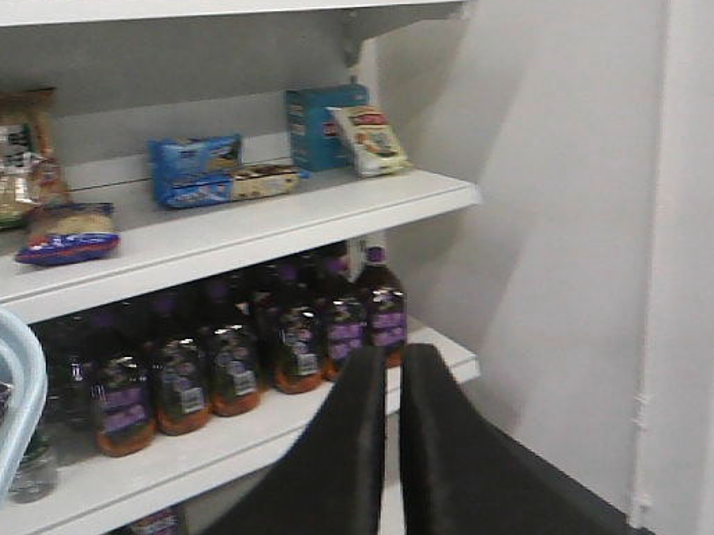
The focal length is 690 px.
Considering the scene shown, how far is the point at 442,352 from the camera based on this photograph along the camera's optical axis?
4.083 feet

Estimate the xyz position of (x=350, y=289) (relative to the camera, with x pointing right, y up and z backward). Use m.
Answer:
(-0.011, -0.037, -1.162)

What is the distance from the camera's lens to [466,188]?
1.133 meters

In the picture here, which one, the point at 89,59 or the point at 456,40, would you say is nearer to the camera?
the point at 89,59

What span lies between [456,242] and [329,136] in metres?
0.362

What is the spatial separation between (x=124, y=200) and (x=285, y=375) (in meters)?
0.383

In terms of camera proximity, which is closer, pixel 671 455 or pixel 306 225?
pixel 306 225

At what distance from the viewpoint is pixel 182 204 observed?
1.079 meters

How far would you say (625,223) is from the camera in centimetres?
109.8

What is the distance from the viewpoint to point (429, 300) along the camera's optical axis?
155.0 centimetres

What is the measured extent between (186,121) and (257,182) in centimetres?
18.7

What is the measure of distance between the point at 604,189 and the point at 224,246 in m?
0.624

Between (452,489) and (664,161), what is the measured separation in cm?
106.0

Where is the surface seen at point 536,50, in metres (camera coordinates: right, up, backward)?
(0.307, 0.371, -1.147)

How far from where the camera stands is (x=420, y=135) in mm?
1423

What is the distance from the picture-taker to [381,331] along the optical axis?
115.2 cm

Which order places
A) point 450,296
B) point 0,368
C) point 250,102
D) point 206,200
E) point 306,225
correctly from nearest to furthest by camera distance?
1. point 0,368
2. point 306,225
3. point 206,200
4. point 250,102
5. point 450,296

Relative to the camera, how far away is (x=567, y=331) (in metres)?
1.265

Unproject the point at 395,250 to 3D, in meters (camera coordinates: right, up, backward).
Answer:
(0.088, 0.039, -1.595)

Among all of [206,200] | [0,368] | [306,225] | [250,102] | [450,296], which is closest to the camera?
[0,368]

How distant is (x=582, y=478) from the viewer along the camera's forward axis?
4.373 ft

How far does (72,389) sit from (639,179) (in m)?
0.884

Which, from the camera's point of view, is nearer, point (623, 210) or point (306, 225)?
point (306, 225)
